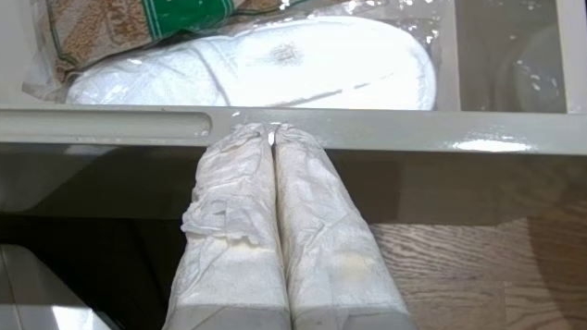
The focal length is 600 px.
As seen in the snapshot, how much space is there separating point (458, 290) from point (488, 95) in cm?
44.7

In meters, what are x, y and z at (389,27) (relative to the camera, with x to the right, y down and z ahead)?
(0.061, -0.088, 0.395)

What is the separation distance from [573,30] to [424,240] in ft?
1.702

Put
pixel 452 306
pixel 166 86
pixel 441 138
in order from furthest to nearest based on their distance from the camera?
pixel 452 306, pixel 166 86, pixel 441 138

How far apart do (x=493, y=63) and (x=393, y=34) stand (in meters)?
0.064

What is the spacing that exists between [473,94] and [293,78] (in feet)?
0.375

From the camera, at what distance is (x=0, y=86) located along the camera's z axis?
41.1cm

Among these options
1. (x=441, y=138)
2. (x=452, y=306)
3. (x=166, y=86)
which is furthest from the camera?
(x=452, y=306)

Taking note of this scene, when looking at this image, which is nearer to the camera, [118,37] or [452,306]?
[118,37]

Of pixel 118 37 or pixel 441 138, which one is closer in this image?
pixel 441 138

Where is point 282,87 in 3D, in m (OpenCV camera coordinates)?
(-0.006, -0.048, 0.376)

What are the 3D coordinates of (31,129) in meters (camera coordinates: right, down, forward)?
(-0.116, -0.016, 0.258)

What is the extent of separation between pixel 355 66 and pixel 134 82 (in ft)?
0.458

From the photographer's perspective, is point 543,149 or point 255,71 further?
point 255,71

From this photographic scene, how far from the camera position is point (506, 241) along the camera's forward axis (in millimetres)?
784

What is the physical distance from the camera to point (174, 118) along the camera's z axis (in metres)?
0.264

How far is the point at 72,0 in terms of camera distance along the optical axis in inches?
15.05

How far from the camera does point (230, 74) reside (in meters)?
0.376

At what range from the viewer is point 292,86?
1.236 feet

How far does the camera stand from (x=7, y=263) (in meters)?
0.545

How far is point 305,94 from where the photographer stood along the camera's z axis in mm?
376

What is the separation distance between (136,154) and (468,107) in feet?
0.760

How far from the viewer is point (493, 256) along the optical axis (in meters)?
0.779
